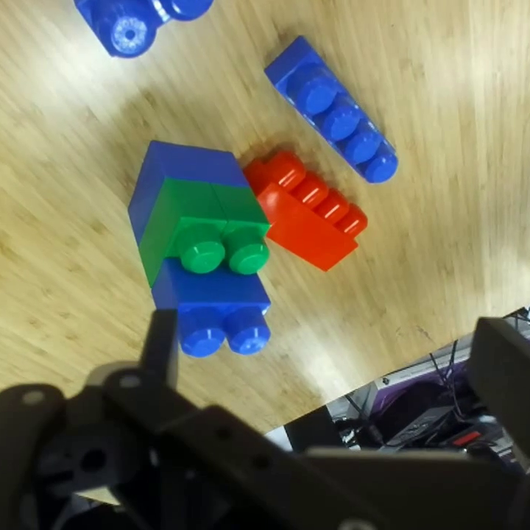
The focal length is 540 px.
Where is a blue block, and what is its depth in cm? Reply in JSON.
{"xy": [301, 76], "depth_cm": 32.6}
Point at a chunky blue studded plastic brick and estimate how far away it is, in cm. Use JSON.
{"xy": [219, 299], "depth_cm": 32.5}
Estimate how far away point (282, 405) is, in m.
0.74
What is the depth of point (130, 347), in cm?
53.1
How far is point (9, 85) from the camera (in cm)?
30.2
